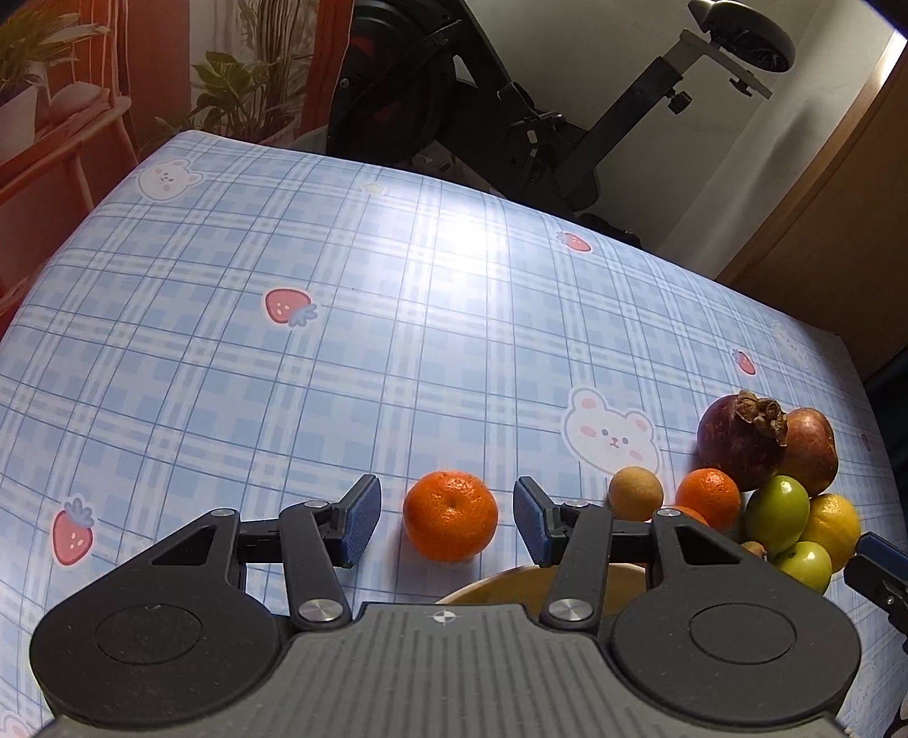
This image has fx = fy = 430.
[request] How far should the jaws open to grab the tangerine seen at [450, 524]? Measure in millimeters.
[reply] 35 mm
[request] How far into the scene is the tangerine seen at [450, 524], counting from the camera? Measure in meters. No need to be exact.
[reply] 0.14 m
